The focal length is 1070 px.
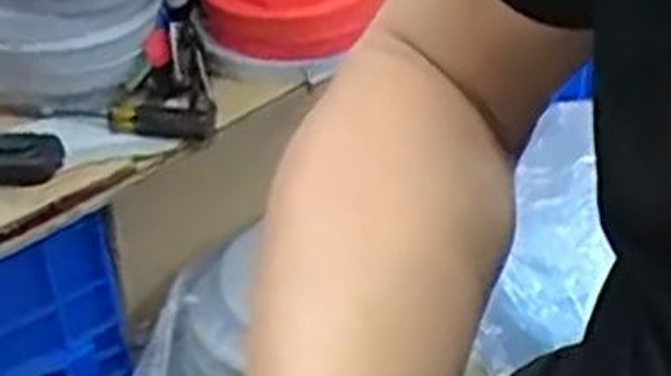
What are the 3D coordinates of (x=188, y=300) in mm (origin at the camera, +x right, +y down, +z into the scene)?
(-146, 112, 1071)

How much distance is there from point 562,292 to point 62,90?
56.0 cm

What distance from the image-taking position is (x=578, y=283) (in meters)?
0.573

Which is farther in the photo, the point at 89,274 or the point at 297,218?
the point at 89,274

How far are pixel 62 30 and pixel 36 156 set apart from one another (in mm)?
118

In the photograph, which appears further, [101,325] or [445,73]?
[101,325]

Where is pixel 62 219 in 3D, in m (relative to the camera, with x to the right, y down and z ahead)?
(-0.226, 0.026, 0.894)

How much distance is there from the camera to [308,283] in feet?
1.068

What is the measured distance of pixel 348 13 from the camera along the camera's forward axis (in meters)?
1.041

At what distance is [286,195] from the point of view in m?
0.354

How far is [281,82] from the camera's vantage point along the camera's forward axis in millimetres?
1004

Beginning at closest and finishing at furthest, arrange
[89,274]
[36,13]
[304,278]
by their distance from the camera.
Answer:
[304,278], [36,13], [89,274]

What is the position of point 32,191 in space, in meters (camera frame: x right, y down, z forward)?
(-0.252, 0.003, 0.897)

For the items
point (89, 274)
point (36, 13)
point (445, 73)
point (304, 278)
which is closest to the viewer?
point (304, 278)

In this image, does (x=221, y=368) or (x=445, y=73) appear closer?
(x=445, y=73)

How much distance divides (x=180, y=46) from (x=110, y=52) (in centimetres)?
6.6

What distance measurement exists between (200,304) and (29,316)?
163 millimetres

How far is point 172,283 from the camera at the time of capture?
109.8 cm

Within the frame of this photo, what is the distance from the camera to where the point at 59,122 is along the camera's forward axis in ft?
3.173

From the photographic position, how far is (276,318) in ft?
1.024

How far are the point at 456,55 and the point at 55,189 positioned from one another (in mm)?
593

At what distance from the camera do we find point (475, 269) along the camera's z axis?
1.177ft

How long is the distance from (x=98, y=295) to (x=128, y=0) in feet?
0.933
